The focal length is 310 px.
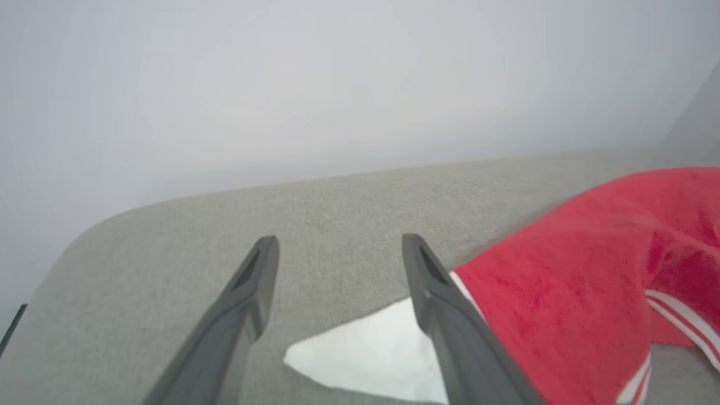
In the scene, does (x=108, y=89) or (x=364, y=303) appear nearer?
(x=364, y=303)

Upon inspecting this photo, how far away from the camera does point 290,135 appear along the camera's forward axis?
1.532 feet

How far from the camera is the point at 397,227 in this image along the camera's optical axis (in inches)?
11.35

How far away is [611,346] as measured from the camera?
7.70 inches

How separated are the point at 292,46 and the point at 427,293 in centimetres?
38.9

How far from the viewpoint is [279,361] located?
0.686 ft

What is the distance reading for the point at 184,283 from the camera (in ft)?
0.845

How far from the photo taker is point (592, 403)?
0.597 feet

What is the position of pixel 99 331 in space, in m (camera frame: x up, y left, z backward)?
(-0.102, 0.203, -0.232)

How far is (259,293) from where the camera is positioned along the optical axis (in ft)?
0.270

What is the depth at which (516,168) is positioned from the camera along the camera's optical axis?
346mm

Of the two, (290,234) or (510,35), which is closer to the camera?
(290,234)

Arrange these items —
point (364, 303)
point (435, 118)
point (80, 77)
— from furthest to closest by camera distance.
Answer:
point (435, 118)
point (80, 77)
point (364, 303)

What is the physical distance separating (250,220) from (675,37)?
0.705 metres

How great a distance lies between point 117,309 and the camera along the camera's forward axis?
0.245m

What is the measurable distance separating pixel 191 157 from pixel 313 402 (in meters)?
0.403

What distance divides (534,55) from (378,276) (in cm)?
42.0

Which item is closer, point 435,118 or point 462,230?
point 462,230

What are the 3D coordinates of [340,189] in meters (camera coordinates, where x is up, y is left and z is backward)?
(0.014, 0.021, -0.334)

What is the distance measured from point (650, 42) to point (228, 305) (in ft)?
2.292

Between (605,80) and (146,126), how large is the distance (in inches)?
28.32

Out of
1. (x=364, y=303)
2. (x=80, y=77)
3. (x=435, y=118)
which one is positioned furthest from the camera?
(x=435, y=118)

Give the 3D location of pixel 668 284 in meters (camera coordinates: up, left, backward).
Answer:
(-0.060, -0.226, -0.231)
